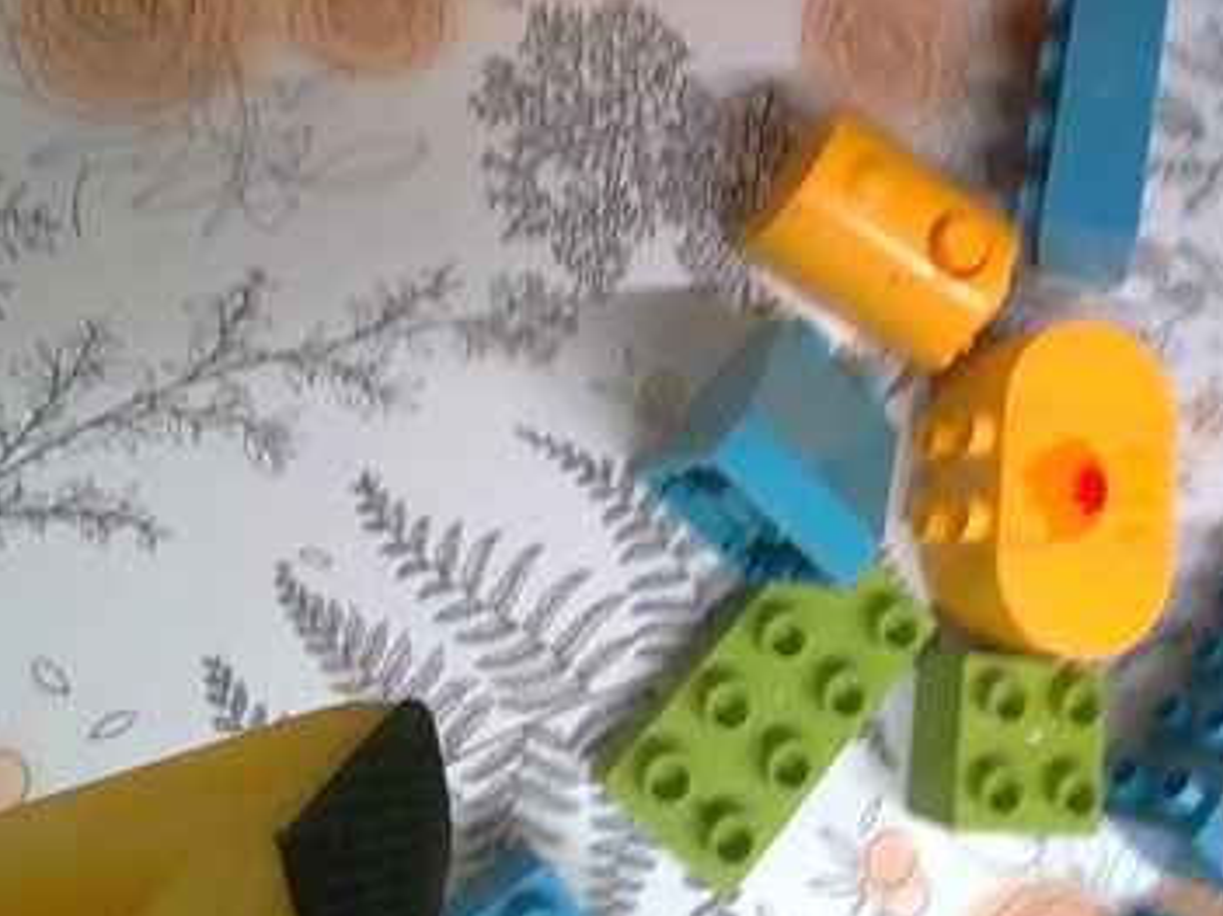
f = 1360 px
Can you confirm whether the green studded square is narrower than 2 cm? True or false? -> False.
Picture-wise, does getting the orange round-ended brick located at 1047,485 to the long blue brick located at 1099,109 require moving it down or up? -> Up.
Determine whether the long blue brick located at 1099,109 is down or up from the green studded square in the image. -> Up.
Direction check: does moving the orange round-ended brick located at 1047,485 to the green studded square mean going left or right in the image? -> Left.
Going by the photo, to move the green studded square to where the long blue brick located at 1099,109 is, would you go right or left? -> Right.
